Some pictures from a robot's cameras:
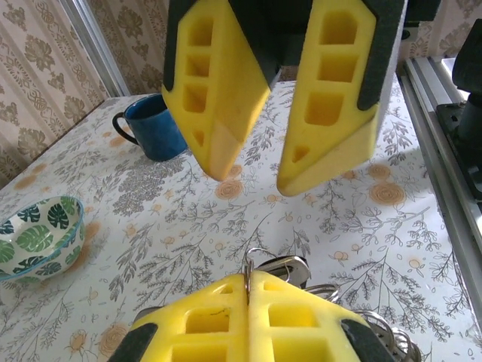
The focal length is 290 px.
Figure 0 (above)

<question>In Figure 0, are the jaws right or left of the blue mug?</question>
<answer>right</answer>
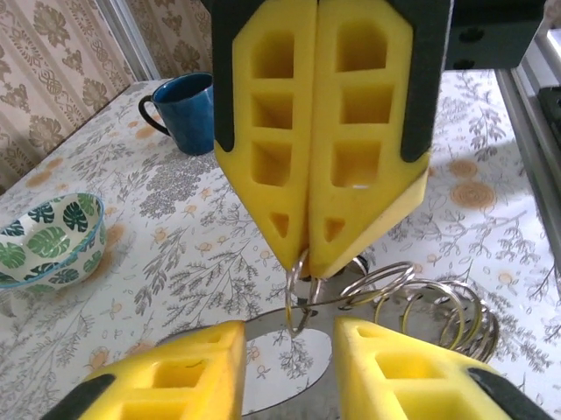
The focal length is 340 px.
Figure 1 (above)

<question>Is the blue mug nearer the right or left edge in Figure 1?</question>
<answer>left</answer>
